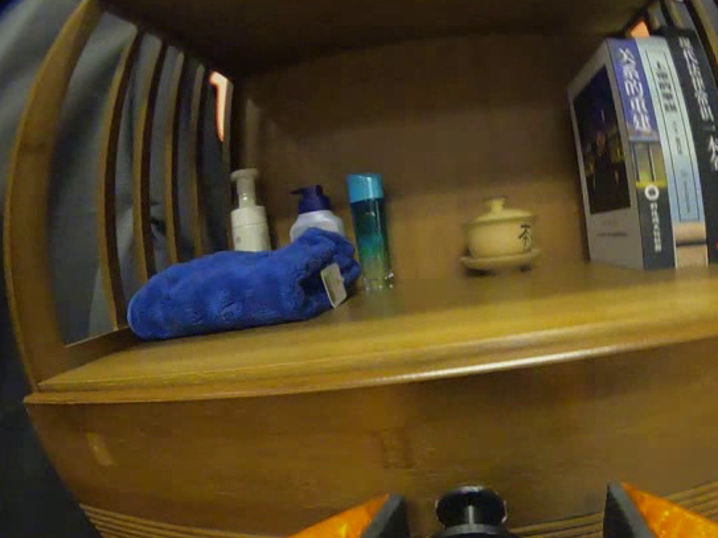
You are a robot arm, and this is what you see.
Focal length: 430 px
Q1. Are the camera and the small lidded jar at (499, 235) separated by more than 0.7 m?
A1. No.

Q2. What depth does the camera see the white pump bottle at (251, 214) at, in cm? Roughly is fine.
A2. About 54 cm.

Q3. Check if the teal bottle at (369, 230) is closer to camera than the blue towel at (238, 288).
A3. No.

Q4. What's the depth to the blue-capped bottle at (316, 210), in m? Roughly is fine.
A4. About 0.51 m.

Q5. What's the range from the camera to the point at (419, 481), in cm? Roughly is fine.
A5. About 17 cm.

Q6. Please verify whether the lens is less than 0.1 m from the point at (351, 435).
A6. No.

